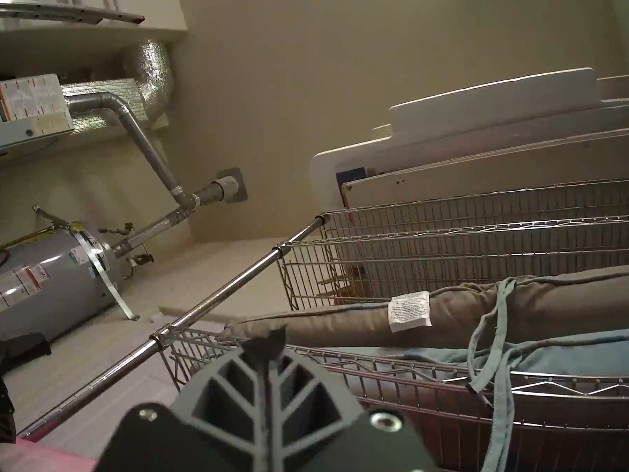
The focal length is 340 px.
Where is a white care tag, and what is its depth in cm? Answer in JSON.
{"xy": [410, 309], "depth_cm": 42.5}
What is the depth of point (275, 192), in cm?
265.2
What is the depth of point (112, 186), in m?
2.743
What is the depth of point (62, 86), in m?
1.914
